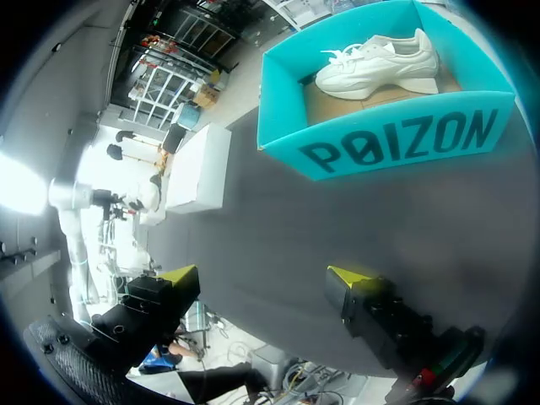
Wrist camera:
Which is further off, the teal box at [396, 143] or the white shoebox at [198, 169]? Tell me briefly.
The white shoebox lies farther out.
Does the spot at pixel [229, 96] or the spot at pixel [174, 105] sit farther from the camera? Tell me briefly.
The spot at pixel [174, 105] is more distant.
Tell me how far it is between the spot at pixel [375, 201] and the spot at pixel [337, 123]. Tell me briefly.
Straight line: 163 millimeters.
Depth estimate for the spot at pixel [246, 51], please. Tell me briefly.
That's 2603 millimeters.
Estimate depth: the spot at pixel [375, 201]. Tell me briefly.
Maybe 259 millimeters.
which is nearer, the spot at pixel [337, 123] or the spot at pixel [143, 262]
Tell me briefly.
That would be the spot at pixel [337, 123].
